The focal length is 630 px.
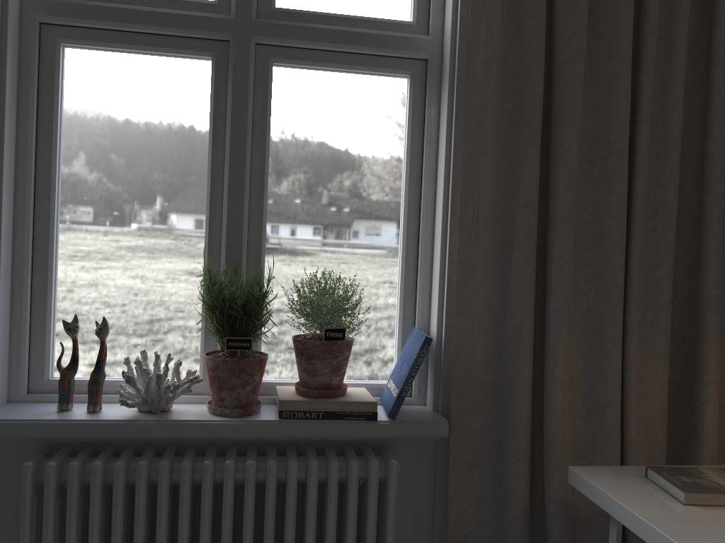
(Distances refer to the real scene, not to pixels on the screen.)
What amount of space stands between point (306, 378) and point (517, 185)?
0.69 meters

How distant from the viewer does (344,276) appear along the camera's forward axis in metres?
1.70

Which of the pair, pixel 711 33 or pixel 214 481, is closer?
pixel 214 481

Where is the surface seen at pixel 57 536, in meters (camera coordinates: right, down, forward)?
(-0.68, 0.60, 1.40)

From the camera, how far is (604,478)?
130 centimetres

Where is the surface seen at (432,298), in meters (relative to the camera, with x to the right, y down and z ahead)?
(0.19, 0.08, 1.66)

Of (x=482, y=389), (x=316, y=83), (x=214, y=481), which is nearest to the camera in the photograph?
(x=214, y=481)

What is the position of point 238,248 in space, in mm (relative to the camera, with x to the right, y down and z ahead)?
(-316, -53, 1599)

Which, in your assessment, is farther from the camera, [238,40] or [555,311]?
[238,40]

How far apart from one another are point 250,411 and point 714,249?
3.91 ft

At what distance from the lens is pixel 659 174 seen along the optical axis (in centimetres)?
158

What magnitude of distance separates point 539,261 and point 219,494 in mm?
983

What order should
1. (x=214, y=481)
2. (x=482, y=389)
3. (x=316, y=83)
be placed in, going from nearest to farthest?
(x=214, y=481) < (x=482, y=389) < (x=316, y=83)

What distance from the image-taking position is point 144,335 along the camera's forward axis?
1.62 m

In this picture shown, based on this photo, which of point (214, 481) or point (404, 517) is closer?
point (214, 481)

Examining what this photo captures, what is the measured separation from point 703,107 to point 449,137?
66 centimetres

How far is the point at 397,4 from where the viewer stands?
66.8 inches

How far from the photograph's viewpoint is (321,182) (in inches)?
66.1

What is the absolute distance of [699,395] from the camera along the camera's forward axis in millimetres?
1533

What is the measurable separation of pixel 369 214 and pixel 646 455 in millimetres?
928

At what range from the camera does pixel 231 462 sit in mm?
1418

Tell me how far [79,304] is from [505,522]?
3.90 feet

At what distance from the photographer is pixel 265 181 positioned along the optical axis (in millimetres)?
1633
